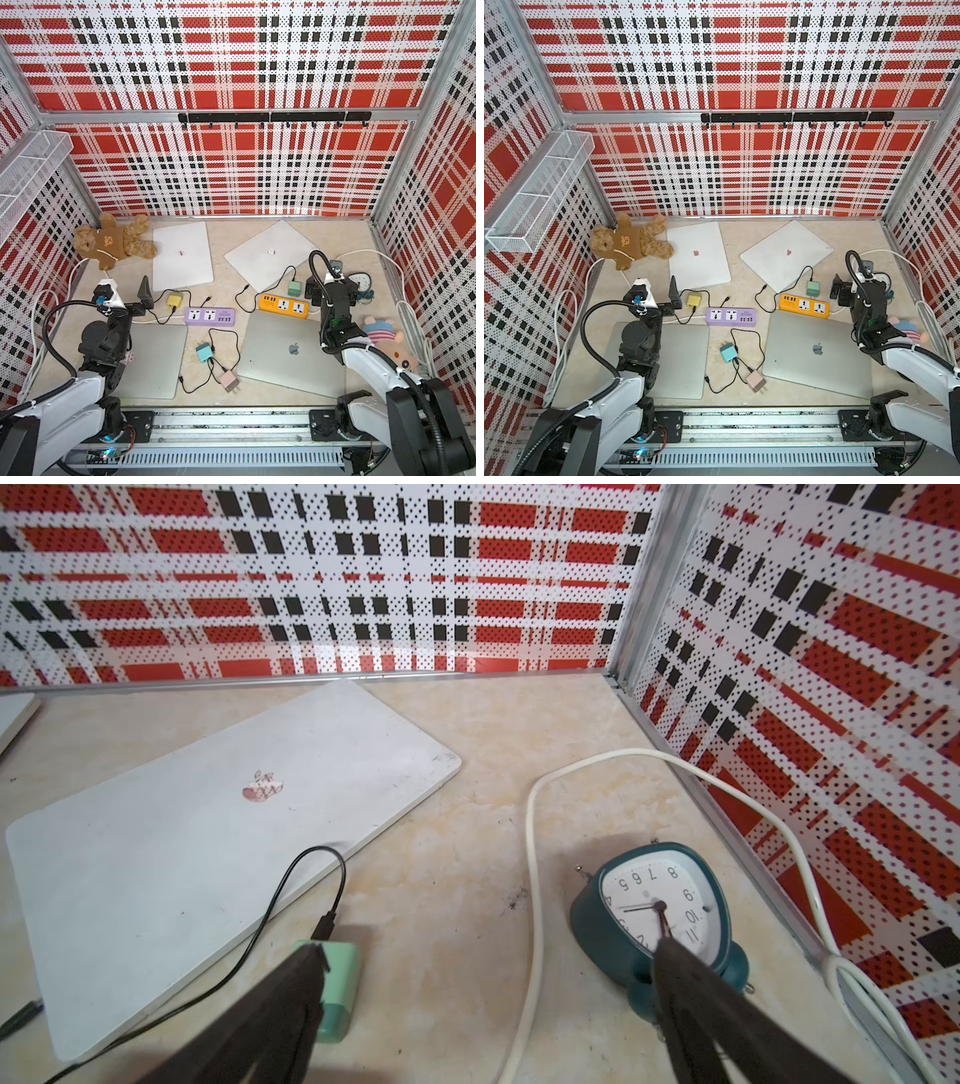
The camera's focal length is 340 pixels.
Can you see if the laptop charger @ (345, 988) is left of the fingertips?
yes
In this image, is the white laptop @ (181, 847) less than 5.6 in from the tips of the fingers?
no
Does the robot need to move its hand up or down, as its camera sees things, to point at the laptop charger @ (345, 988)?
In the camera picture, the jaws need to travel toward the laptop charger @ (345, 988) by going down.
